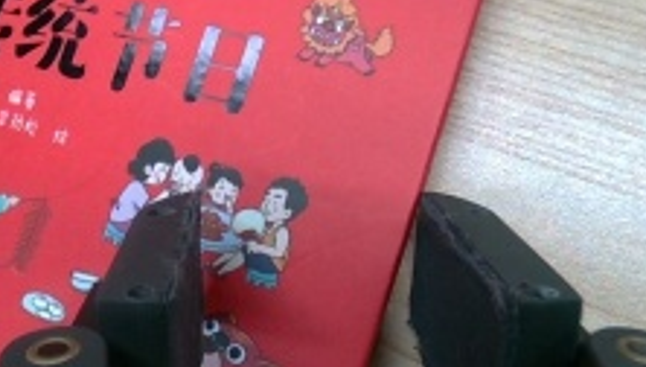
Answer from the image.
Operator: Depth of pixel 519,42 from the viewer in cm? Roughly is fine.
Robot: 12
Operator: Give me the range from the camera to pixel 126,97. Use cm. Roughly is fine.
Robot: 11
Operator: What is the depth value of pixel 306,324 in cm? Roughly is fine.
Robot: 10
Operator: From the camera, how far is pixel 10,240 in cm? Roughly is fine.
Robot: 11
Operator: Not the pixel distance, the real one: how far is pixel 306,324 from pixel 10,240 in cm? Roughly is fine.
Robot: 6
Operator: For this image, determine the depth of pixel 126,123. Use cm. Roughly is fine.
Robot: 11
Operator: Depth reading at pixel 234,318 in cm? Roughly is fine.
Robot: 11
